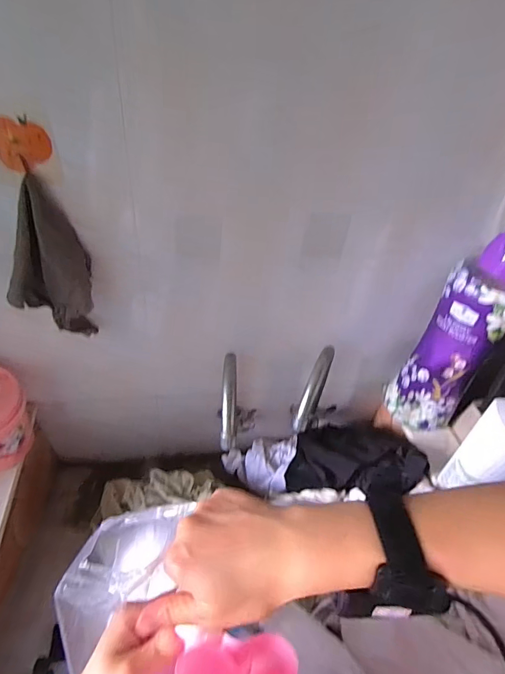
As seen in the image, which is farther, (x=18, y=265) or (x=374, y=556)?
(x=18, y=265)

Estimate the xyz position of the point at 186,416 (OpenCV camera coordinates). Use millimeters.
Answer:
(-136, 161, 759)

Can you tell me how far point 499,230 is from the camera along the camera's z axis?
564 millimetres

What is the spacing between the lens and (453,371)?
0.628 meters

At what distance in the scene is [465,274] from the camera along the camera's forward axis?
0.556m

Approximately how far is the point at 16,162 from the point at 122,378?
36.6 centimetres

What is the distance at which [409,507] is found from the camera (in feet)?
0.780

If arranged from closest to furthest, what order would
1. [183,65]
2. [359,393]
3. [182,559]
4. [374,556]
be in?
[374,556] → [182,559] → [183,65] → [359,393]

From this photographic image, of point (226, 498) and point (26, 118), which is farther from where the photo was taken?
point (26, 118)

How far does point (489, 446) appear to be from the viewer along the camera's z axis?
0.547 m

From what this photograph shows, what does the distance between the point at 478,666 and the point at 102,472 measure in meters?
0.697

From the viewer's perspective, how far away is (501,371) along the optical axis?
65.3 cm

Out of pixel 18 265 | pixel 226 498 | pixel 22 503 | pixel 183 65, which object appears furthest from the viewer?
pixel 22 503

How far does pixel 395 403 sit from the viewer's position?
0.722 meters

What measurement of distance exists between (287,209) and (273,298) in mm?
147

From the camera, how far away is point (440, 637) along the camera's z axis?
409mm

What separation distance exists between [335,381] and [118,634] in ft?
1.860

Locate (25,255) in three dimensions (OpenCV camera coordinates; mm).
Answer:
(-269, -96, 437)

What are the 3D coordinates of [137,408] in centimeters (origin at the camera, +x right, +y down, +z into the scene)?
(-22.8, 14.1, 73.1)

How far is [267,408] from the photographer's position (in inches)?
29.83

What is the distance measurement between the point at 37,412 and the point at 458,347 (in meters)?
0.700

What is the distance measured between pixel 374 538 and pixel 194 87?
0.545 m

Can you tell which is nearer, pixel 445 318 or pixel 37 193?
pixel 37 193
